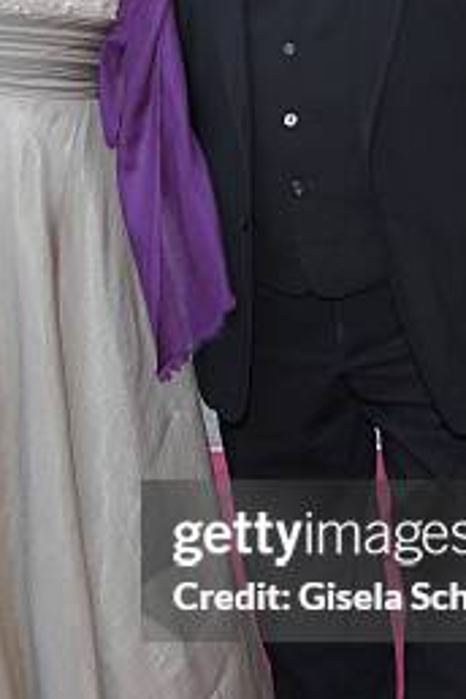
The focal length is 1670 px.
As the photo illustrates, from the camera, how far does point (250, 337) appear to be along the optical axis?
8.31ft

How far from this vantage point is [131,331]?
2512 millimetres

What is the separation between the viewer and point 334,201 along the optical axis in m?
2.40

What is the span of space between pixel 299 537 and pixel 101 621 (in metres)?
0.39

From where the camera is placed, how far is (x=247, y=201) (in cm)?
243

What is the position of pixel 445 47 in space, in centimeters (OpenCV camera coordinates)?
(30, -42, 231)

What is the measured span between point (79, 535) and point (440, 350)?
0.60 meters

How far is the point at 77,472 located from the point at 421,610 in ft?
1.79

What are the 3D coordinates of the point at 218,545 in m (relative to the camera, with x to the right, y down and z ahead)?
(-0.02, 0.31, 2.63)

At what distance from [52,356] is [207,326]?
24cm

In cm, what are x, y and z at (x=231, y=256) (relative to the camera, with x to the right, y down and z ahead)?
(0, -14, 249)

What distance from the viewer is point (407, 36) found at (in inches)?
90.6

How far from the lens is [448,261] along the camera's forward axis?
237cm

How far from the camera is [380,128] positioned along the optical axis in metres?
2.33

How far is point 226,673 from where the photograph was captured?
8.76 ft

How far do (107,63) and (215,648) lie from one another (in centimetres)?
92

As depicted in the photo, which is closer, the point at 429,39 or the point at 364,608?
the point at 429,39

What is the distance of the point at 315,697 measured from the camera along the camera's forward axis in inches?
112

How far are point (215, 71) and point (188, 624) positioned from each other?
85 cm

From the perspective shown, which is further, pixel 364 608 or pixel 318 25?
pixel 364 608
